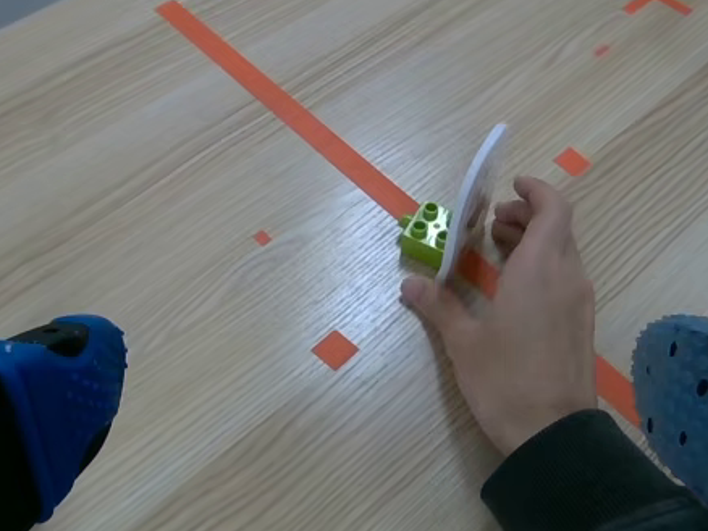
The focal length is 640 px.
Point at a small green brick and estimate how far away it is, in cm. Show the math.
Position in the image: (424, 233)
Edges: (417, 260), (428, 203)
Size in pixels = sqrt((428 - 417)^2 + (260 - 203)^2) = 58 px
True size: about 3.6 cm
Depth = focal length * true size / size in pixels = 640 * 3.6 / 58 = 39.7 cm
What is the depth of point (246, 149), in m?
0.44
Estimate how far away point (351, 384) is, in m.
0.35
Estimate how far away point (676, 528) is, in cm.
22.5
